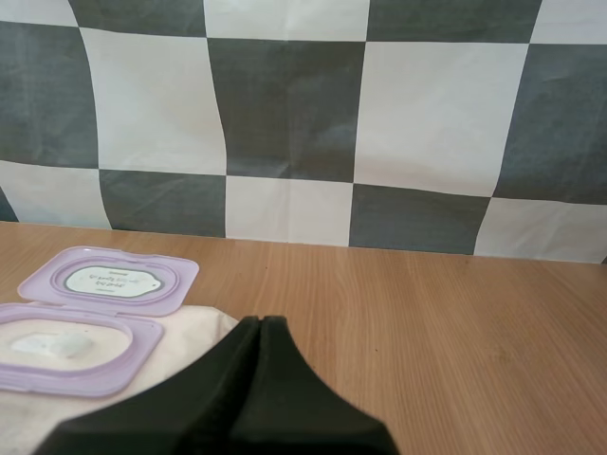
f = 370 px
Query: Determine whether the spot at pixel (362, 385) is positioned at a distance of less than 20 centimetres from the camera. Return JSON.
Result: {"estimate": false}
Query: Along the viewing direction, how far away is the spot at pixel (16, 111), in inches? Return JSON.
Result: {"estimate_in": 16.7}
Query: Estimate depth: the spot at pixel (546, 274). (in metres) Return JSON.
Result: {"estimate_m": 0.431}
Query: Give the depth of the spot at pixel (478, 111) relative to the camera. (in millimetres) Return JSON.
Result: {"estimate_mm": 375}
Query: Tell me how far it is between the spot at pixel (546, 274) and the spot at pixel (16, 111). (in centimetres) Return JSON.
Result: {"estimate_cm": 65.1}
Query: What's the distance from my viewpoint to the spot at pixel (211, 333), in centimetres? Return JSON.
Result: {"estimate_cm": 23.4}
